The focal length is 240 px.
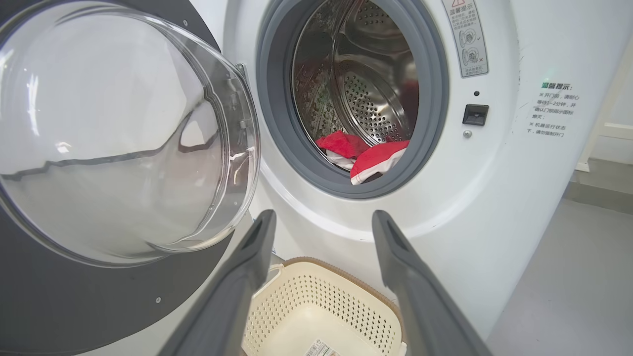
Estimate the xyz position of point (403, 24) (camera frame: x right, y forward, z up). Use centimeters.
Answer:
(9.9, 27.0, 17.4)

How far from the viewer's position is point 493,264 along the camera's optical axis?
12.32 inches

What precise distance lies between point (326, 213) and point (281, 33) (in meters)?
0.351

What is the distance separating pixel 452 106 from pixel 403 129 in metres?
0.428

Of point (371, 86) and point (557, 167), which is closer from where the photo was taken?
point (557, 167)

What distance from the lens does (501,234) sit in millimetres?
289

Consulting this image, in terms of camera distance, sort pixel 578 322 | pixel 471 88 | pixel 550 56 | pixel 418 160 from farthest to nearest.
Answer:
1. pixel 578 322
2. pixel 418 160
3. pixel 471 88
4. pixel 550 56

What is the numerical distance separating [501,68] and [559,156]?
10.3 cm

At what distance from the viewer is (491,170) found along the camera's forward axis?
272 millimetres

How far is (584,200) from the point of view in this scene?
2.561 ft

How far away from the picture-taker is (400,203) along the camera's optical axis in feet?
1.273

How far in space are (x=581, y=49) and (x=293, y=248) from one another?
610mm

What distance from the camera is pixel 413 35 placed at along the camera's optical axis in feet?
0.891

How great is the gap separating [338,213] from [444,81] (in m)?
0.302

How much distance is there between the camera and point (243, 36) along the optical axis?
1.428ft

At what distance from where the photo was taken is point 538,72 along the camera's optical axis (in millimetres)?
209

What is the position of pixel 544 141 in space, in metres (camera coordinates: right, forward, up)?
(0.222, 0.227, 0.035)

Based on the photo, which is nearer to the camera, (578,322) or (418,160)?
(418,160)

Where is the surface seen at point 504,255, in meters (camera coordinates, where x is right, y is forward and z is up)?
(0.237, 0.298, -0.099)

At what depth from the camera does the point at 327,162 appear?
1.736ft

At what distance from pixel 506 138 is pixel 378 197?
20.5 centimetres

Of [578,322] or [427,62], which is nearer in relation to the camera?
[427,62]

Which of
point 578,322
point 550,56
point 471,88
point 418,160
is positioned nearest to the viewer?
point 550,56
